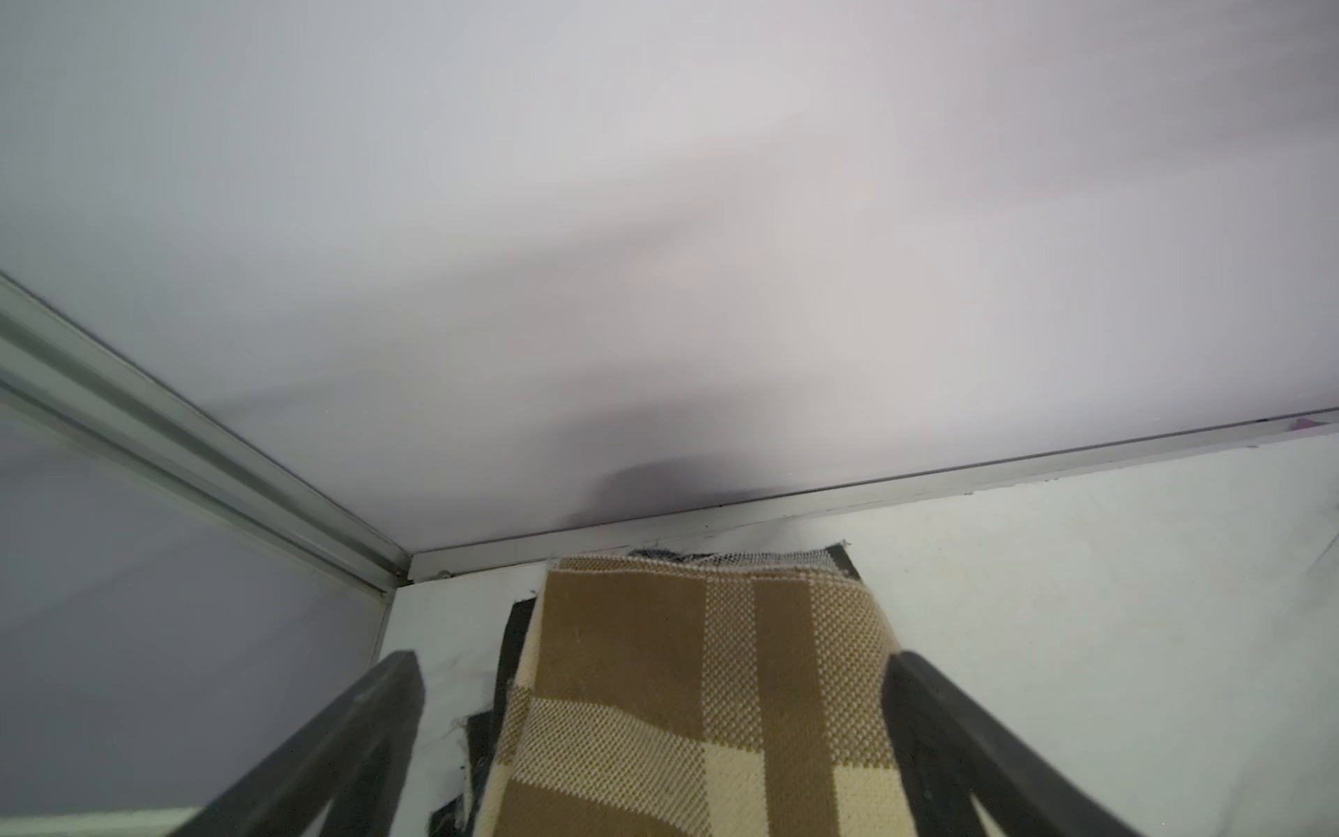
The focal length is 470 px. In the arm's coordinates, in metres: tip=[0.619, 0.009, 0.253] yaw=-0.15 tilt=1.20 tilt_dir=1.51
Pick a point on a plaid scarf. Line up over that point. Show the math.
Plaid scarf: pixel (688, 688)
Where the gripper would land: (728, 759)
Offset right in the image ≈ -0.015 m
Offset up in the image ≈ 0.024 m
Image right, in the arm's axes = (cos(yaw), sin(yaw)) = (cos(-0.15), sin(-0.15)) = (0.989, -0.149)
Image up, in the arm's axes = (-sin(yaw), cos(yaw)) = (0.149, 0.989)
Move = offset right × image right + offset up × image up = -0.015 × (0.989, -0.149) + 0.024 × (0.149, 0.989) = (-0.011, 0.026) m
New position = tip + move = (0.619, 0.009) + (-0.011, 0.026) = (0.608, 0.035) m
Distance to move = √((-0.011)² + 0.026²) = 0.028 m
Already lined up (within 0.02 m)? 0.028 ≥ 0.02, so no
